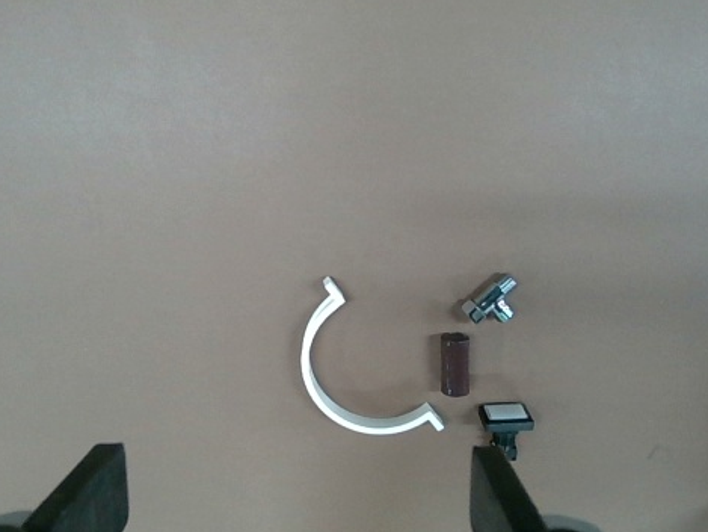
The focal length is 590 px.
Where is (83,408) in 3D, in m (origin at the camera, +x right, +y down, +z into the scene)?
(-0.292, 0.154, 0.622)

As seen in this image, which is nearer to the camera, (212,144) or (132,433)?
(212,144)

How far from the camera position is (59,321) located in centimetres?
60.2

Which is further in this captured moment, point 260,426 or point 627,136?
point 260,426

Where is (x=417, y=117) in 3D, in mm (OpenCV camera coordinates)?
(62, -146, 575)

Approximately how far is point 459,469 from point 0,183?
0.568 meters

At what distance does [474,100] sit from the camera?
0.573 m

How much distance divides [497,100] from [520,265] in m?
0.168

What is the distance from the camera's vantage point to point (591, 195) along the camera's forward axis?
597 millimetres

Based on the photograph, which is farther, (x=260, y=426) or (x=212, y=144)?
(x=260, y=426)

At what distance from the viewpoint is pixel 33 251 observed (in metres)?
0.586

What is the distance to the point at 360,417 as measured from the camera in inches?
24.80

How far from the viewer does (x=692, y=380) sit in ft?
2.113

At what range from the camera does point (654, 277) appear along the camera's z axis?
2.028 feet

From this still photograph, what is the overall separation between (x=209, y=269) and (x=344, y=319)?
149mm

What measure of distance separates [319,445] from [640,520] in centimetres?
37.9

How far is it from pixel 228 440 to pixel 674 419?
489 mm

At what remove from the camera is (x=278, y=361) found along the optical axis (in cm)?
62.0

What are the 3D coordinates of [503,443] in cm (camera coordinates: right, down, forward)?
(15.9, 18.8, 62.9)

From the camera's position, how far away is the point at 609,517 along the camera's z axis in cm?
67.4

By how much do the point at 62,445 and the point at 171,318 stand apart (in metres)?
0.193
